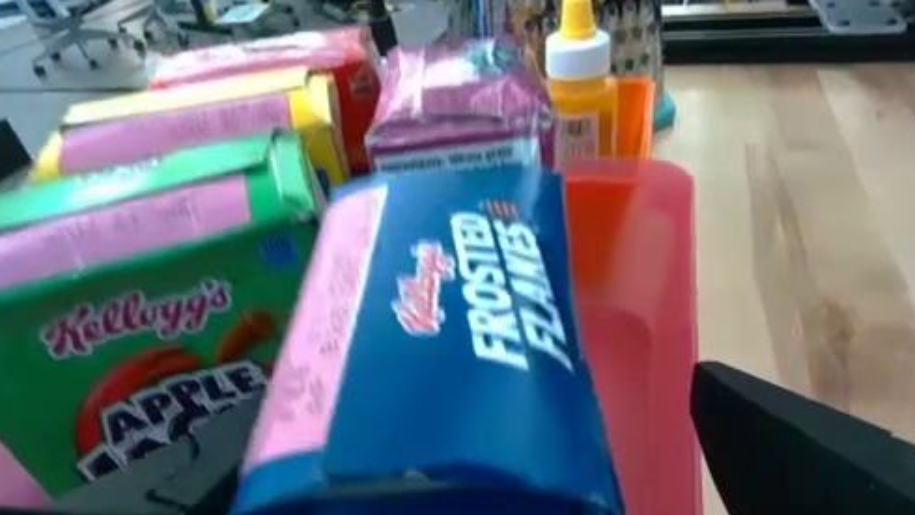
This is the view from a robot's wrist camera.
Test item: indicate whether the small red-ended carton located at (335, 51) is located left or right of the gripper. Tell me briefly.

Confirmed: left.

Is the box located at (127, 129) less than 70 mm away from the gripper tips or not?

no

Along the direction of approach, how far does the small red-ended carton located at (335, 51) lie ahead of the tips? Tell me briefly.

103 mm forward.

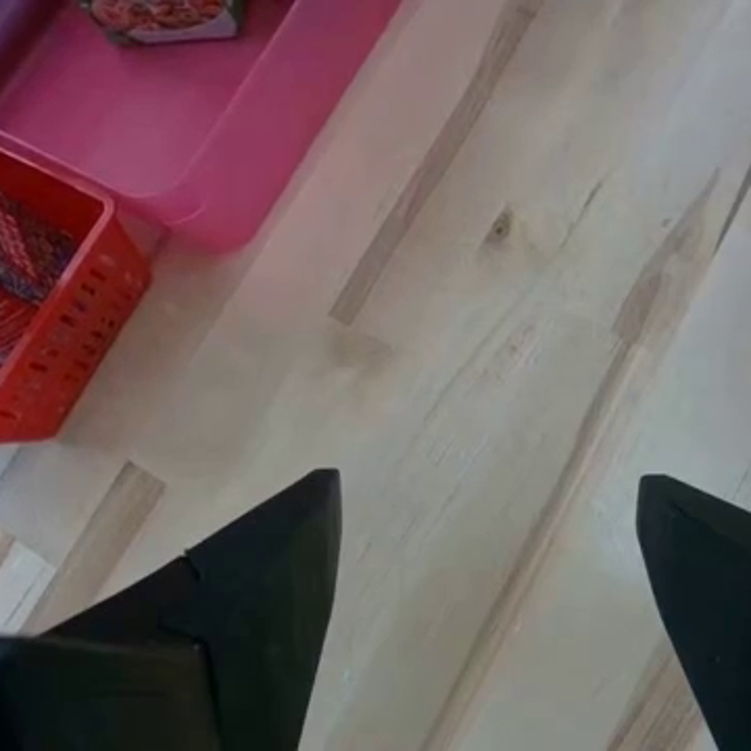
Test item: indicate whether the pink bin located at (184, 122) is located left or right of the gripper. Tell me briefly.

Confirmed: left.

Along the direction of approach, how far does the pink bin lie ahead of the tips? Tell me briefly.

256 mm forward.

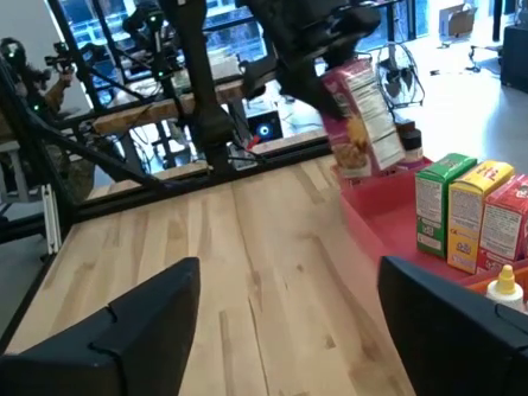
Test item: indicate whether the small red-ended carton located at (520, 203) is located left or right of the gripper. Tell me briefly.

Confirmed: right.

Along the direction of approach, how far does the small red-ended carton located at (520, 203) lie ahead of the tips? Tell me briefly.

273 mm forward.

